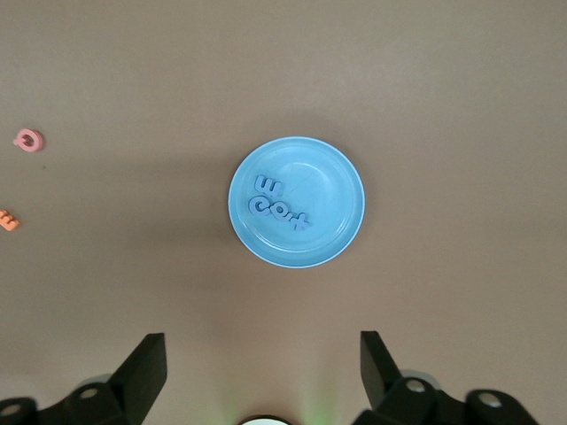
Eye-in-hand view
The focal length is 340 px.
Q: Tell me the sideways offset of the blue letters near 278,205 relative to the end effector.
A: 0.004 metres to the right.
Q: Up or down, and how much, to bring the fingers in line with the blue letters near 278,205 in the wrist camera picture?
Options: 0.030 metres up | 0.030 metres down
A: 0.030 metres up
Q: Approach-axis distance from fingertips to the blue letters near 278,205, please.
Options: 0.362 metres | 0.602 metres
A: 0.362 metres
